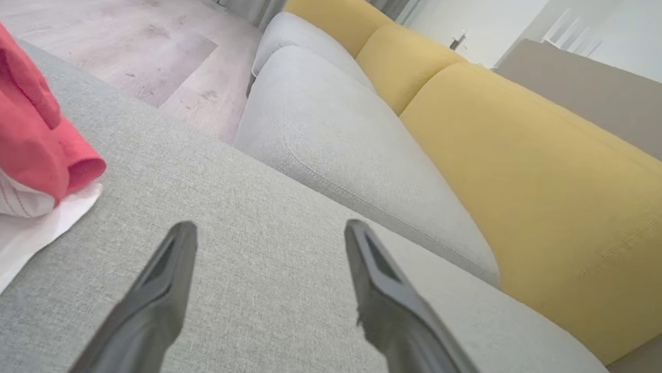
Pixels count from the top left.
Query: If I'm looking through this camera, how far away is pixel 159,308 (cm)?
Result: Approx. 7.1 centimeters
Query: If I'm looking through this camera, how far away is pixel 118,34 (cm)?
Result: Approx. 144.2 centimeters
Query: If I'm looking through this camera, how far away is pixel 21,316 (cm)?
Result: Approx. 14.9 centimeters
